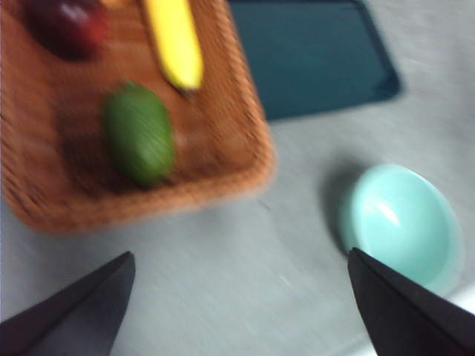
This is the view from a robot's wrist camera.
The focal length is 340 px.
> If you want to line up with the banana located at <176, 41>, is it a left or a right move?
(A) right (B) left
B
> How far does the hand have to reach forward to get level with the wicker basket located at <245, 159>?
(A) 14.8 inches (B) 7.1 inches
B
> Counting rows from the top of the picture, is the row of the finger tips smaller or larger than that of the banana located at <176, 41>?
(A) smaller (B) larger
B
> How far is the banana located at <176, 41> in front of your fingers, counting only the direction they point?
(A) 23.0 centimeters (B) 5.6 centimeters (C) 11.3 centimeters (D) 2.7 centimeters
A
